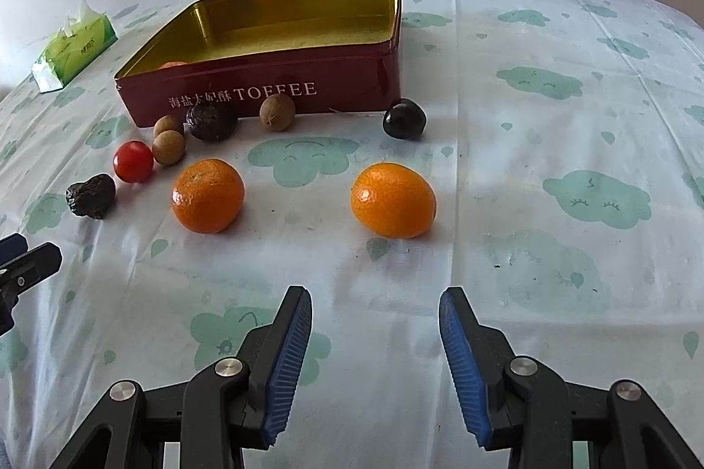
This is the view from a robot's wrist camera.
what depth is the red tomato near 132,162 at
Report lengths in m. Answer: The red tomato near 132,162 sits about 0.211 m away.
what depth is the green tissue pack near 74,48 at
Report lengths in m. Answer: The green tissue pack near 74,48 sits about 0.374 m away.
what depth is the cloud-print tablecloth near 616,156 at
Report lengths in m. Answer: The cloud-print tablecloth near 616,156 sits about 0.209 m away.
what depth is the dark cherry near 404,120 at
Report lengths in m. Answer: The dark cherry near 404,120 sits about 0.217 m away.
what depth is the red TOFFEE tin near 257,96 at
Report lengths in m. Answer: The red TOFFEE tin near 257,96 sits about 0.245 m away.
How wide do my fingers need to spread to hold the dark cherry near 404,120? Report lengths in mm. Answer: About 25 mm, judging by the image.
